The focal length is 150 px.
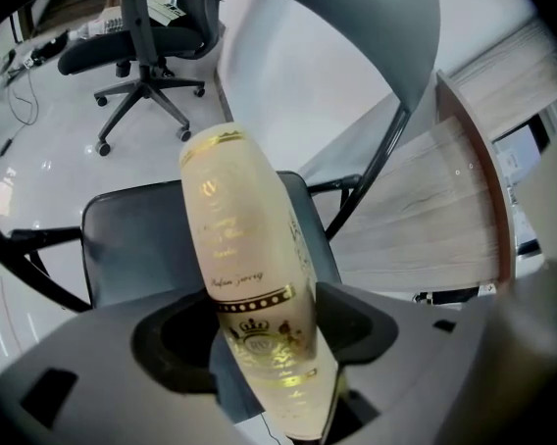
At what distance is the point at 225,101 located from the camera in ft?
2.14

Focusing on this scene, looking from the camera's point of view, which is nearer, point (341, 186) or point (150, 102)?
point (341, 186)

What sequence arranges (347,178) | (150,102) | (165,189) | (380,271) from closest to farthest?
(165,189)
(347,178)
(380,271)
(150,102)

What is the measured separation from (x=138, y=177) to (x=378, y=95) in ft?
2.47

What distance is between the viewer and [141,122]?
1.381ft

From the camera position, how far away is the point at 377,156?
0.597ft

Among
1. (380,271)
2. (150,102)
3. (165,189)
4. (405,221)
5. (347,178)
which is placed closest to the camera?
(165,189)

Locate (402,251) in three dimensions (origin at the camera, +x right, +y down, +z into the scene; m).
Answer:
(0.310, 0.075, 0.311)

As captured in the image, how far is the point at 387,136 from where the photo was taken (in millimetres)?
159

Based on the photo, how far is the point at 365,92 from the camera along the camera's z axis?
0.19 metres

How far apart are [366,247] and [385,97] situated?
364mm

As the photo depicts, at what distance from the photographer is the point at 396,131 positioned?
14.7cm

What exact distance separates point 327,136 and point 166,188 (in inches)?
12.87

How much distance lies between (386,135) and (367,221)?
25.7cm

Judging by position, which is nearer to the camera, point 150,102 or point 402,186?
point 402,186

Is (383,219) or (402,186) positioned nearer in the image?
(402,186)

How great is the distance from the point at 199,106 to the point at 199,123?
138 mm

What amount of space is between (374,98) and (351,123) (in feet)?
0.21

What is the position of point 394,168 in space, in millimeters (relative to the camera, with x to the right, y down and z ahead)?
(264, -118, 275)

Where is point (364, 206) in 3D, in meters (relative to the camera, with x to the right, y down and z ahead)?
(0.230, -0.041, 0.367)

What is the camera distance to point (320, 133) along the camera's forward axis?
0.30 m

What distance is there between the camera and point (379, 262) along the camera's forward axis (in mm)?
368

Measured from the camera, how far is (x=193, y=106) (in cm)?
58.7
